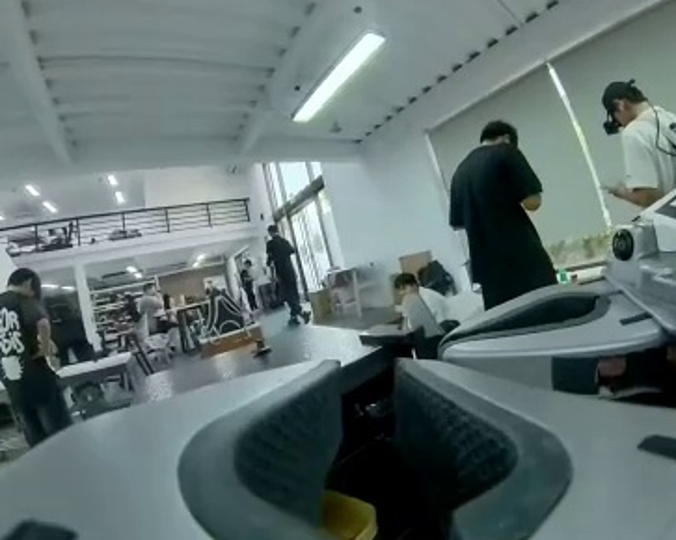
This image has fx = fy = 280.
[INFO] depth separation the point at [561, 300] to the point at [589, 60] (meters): 1.50
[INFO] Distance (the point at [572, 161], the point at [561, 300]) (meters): 3.25
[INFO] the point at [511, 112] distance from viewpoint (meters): 2.47
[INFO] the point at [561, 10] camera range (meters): 1.50
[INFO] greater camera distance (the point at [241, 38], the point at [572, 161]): point at [572, 161]
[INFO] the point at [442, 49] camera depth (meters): 2.22
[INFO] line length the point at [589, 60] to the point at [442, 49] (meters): 1.57
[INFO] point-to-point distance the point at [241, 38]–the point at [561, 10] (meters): 3.05
